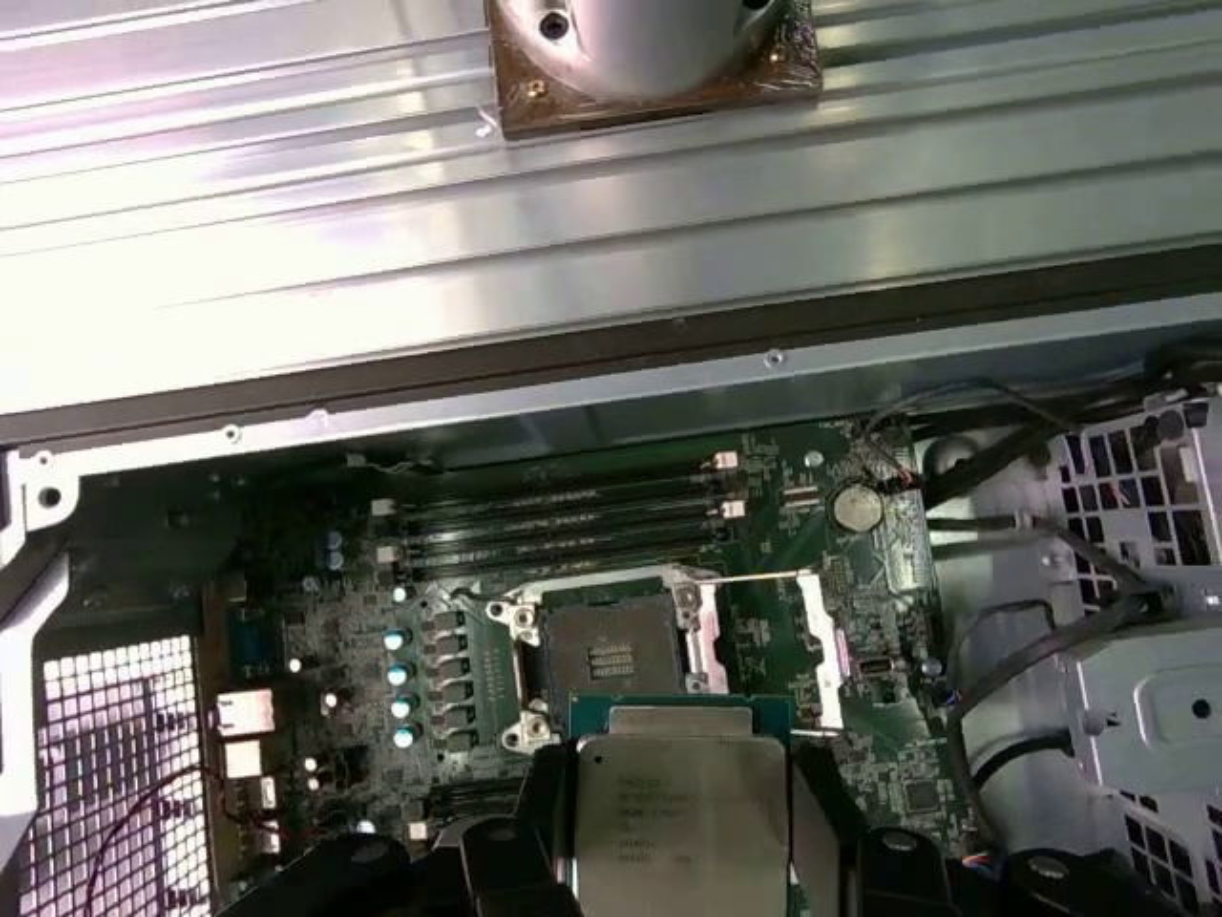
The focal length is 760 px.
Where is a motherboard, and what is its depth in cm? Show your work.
Pixel: (426, 612)
Endpoints: (232, 681), (941, 634)
Size in the image = √((941 − 232)² + (681 − 634)²) = 711 px
Physical size ≈ 30.2 cm
Distance from the camera = focal length × physical size / size in the image = 760 × 30.2 / 711 = 32.3 cm
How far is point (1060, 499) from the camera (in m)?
0.33
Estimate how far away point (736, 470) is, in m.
0.33
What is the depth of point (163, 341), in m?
0.38
